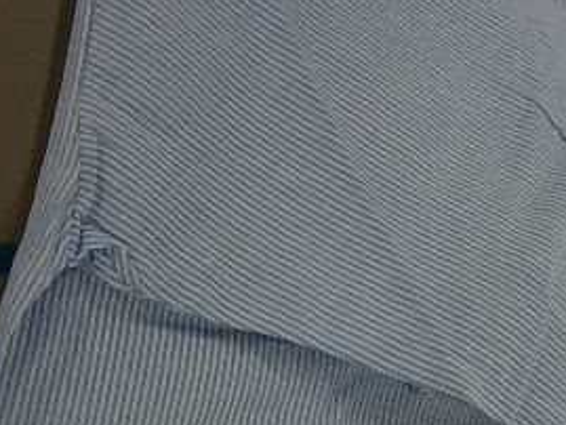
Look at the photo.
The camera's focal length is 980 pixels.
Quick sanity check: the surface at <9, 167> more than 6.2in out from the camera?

Yep.

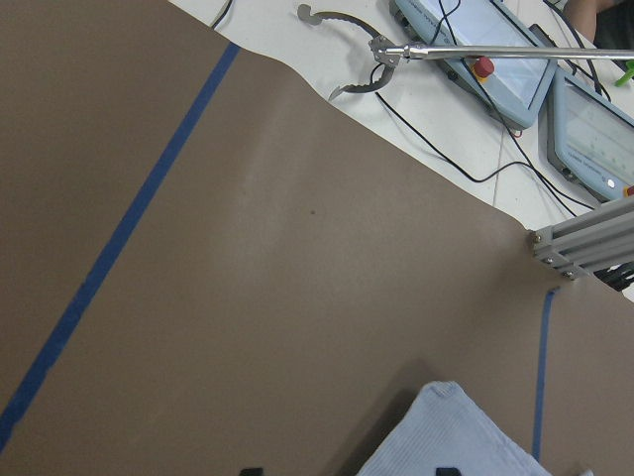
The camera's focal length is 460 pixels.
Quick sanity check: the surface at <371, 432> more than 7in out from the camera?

Yep.

